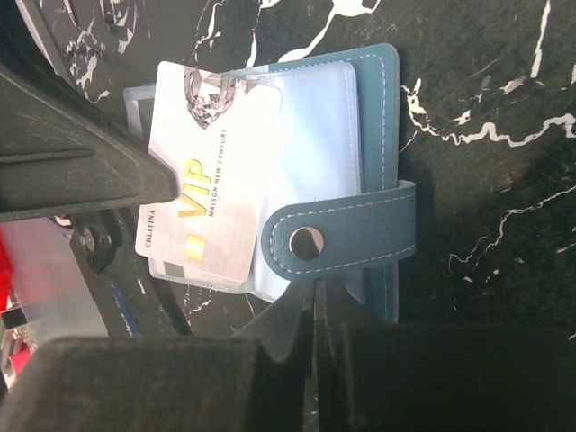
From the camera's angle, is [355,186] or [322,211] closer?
[322,211]

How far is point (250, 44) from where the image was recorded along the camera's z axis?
0.163 m

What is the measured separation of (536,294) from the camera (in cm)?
10.3

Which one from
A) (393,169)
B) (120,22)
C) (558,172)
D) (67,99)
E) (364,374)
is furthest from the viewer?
(120,22)

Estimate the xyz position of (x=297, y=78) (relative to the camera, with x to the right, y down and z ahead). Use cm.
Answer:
(0.3, -4.6, 13.2)

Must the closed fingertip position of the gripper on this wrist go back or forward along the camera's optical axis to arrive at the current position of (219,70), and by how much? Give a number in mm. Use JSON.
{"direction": "forward", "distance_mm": 33}

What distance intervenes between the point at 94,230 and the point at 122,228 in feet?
0.131

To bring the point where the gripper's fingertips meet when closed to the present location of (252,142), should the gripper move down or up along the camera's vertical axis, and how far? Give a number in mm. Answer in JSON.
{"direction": "up", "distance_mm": 47}

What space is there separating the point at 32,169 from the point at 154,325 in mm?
175

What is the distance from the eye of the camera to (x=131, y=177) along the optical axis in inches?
6.65

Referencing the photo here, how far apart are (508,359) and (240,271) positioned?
15.0cm

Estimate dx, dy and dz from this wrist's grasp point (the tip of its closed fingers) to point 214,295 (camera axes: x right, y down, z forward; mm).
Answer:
(-47, 27, 78)

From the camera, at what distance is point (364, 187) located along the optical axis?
127mm

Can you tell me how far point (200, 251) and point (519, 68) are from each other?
139mm

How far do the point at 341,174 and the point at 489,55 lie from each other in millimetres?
54

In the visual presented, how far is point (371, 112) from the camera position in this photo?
0.121m

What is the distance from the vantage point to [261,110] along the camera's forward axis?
0.471 ft

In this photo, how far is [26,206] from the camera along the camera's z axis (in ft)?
0.550

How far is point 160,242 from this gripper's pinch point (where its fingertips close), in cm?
7.0

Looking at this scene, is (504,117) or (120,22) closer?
(504,117)

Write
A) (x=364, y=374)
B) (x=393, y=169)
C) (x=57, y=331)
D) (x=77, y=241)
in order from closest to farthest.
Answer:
1. (x=364, y=374)
2. (x=393, y=169)
3. (x=77, y=241)
4. (x=57, y=331)

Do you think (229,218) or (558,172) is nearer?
(558,172)

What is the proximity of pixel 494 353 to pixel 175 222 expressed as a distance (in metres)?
0.161

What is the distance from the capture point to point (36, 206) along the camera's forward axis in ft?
0.548

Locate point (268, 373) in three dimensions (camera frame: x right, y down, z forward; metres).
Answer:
(-0.002, 0.017, 0.041)

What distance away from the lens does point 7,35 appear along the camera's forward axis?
171 mm

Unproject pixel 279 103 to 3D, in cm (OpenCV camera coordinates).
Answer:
(-0.3, -3.9, 13.9)
